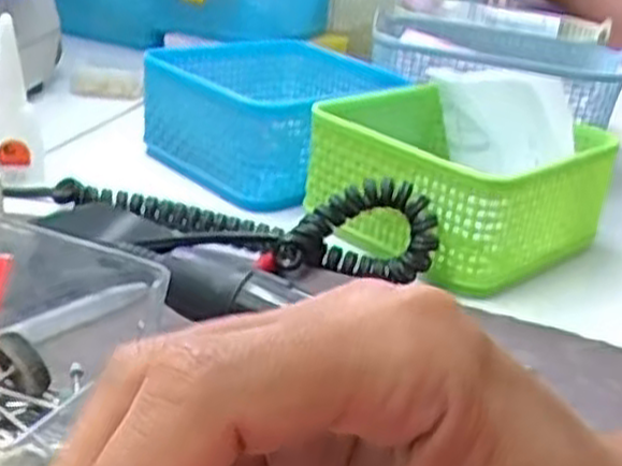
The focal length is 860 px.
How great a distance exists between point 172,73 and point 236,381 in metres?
0.40

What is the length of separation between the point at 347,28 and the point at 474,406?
2.333 feet

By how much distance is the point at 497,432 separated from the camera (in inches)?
5.85

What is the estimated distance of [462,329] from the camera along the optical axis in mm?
152

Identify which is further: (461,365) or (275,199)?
(275,199)

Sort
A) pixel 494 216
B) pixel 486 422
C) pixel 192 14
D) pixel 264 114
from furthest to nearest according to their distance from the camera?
pixel 192 14 → pixel 264 114 → pixel 494 216 → pixel 486 422

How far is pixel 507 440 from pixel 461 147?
406 millimetres

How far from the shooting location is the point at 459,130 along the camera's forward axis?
0.53 m

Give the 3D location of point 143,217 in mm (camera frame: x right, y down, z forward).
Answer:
(-86, -8, 445)

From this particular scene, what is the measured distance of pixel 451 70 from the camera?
1.719ft

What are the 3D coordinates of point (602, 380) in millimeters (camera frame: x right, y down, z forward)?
(123, 62, 358)

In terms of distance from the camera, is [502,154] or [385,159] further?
[502,154]

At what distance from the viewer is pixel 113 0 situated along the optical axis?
2.618 feet

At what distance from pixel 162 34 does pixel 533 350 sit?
51.1 cm

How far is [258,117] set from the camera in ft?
1.57

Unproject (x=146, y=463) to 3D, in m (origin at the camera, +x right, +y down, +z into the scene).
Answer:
(-0.023, 0.033, 0.124)

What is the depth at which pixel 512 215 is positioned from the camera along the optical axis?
41.2 cm

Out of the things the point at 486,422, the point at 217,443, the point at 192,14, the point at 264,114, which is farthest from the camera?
the point at 192,14

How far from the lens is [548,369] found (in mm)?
355

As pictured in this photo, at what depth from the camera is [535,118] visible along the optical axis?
0.47m

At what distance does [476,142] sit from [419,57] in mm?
63

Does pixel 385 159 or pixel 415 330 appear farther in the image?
pixel 385 159

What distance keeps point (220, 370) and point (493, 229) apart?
30.1 cm
